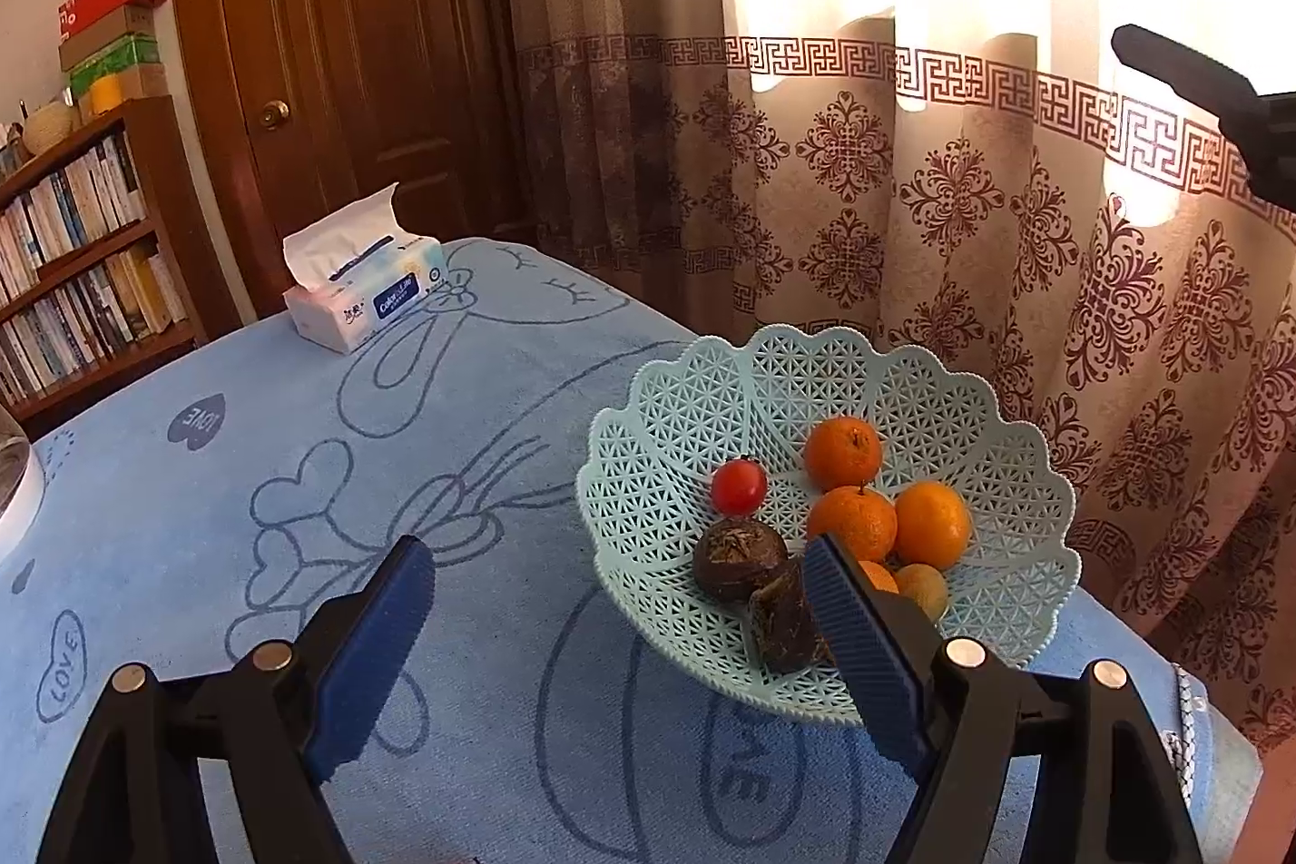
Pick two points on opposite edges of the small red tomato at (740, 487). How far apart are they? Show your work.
Actual span ≈ 2.6 cm
Endpoints: (711, 487), (766, 487)
Span in the image = 766 - 711 = 55 px
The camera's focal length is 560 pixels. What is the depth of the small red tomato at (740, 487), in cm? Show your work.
Depth = focal length * actual span / span in the image = 560 * 2.6 / 55 = 26.5 cm
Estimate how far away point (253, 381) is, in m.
0.393
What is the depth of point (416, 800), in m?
0.156
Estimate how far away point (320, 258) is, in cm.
41.0
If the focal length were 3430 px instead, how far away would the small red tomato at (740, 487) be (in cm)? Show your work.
Depth = focal length * actual span / span in the image = 3430 * 2.6 / 55 = 162.1 cm
